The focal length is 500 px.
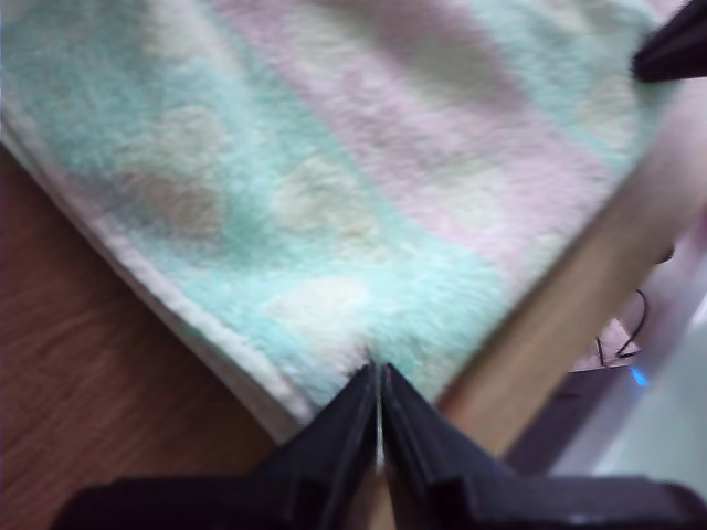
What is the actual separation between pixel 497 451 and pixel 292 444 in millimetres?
107

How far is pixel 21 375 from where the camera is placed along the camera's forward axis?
12.8 cm

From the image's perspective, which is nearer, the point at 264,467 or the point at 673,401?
the point at 264,467

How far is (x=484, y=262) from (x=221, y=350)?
94 millimetres

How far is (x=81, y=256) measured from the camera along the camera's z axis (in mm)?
138

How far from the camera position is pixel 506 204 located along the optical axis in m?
0.187

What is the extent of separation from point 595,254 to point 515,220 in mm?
50

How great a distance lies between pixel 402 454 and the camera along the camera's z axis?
0.094m

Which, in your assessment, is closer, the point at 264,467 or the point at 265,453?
the point at 264,467

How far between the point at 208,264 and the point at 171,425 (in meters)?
0.046

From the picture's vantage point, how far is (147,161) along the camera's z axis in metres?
0.135

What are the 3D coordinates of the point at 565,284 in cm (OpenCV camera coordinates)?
(8.2, 0.5, 20.2)

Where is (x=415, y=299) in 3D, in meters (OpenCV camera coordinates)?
(0.017, 0.009, 0.158)

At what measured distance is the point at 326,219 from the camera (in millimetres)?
158

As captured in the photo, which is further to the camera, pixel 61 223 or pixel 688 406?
pixel 688 406

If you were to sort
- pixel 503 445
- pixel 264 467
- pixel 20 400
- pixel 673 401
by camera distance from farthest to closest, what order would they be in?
pixel 673 401 → pixel 503 445 → pixel 20 400 → pixel 264 467

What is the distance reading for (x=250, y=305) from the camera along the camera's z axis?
13.7 centimetres

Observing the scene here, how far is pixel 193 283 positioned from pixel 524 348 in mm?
122

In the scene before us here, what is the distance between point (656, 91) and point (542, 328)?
12.6 centimetres

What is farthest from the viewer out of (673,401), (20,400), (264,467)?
(673,401)

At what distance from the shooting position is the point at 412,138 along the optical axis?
179mm

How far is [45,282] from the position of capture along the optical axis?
13.3cm

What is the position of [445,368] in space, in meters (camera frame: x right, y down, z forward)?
(0.026, 0.030, 0.156)
